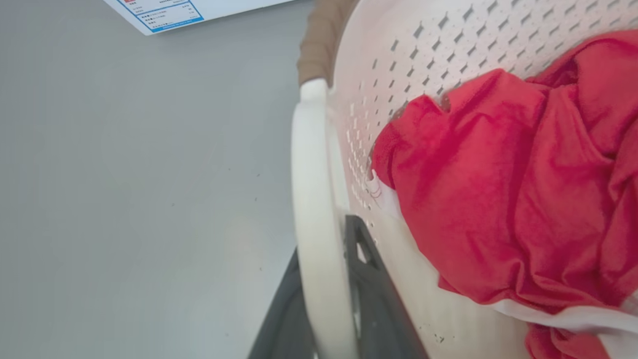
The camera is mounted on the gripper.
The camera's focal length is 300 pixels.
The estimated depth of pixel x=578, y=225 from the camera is 15.0 cm.
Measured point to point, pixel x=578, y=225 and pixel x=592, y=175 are 2.8 cm apart.
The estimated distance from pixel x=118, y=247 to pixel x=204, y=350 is 9.5 cm.
